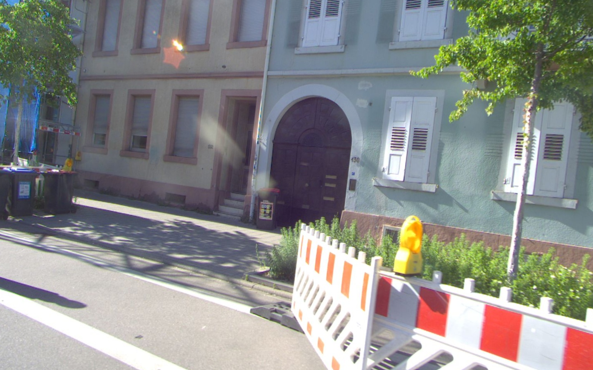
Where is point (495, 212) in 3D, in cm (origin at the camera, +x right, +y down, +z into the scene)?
(435, 58, 877)

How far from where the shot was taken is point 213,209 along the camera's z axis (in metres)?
12.7

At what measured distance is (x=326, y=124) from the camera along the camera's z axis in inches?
438

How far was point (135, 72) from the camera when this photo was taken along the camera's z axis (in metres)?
14.8

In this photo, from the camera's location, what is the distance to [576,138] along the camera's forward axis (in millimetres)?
8089

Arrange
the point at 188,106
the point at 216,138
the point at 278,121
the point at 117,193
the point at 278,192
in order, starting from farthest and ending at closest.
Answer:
the point at 117,193
the point at 188,106
the point at 216,138
the point at 278,121
the point at 278,192

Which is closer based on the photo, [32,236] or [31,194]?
[32,236]

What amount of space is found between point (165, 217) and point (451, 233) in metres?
7.57

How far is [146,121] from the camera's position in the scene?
577 inches

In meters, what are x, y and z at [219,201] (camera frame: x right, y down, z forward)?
(-2.41, 0.52, 12.84)

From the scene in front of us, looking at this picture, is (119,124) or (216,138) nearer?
(216,138)

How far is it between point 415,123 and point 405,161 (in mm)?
900

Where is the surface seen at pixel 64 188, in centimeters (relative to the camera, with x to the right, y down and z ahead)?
(-569, 9, 1018)

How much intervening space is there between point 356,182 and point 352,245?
4.12 m

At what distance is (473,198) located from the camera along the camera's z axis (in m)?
8.98

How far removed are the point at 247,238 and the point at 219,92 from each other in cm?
532

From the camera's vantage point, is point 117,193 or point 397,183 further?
point 117,193

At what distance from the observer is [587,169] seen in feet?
26.1

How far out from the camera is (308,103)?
11.4 meters

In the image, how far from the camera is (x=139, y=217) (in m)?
11.1

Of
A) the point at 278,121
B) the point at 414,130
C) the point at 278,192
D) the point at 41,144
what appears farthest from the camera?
the point at 41,144

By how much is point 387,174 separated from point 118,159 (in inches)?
396

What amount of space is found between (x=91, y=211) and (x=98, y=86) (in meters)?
6.34
